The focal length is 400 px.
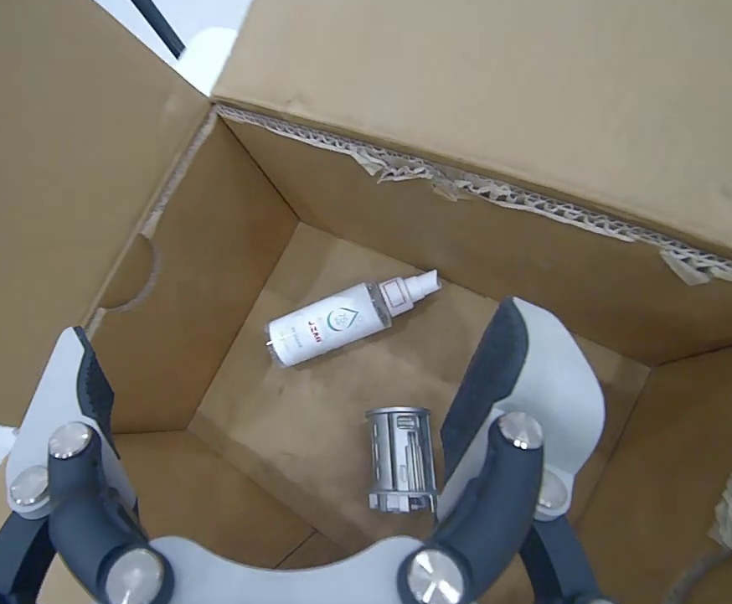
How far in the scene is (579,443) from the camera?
83mm

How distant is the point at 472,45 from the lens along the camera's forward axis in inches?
7.28

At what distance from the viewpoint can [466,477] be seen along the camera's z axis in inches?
3.12

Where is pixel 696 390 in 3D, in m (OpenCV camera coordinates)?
(0.164, 0.045, 0.218)

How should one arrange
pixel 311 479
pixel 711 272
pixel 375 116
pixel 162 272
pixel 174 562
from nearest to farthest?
1. pixel 174 562
2. pixel 711 272
3. pixel 375 116
4. pixel 162 272
5. pixel 311 479

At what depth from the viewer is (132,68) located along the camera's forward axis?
0.190 meters

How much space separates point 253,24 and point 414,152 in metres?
0.134

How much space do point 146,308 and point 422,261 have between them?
7.88 inches

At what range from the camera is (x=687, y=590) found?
6.15 inches

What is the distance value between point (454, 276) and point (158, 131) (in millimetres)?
225

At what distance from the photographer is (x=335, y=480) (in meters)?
0.315

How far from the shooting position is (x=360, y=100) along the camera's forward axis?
0.649ft

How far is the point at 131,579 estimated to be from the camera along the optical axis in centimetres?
5.4

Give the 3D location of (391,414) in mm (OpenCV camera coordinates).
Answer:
(16, 76, 275)

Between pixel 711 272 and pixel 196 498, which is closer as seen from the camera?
pixel 711 272

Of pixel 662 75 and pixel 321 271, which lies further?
pixel 321 271

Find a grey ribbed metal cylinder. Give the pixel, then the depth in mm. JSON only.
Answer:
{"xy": [403, 461], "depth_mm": 266}

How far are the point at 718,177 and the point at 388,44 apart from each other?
14.9cm

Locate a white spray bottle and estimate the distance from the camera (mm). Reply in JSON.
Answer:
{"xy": [353, 319], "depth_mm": 303}
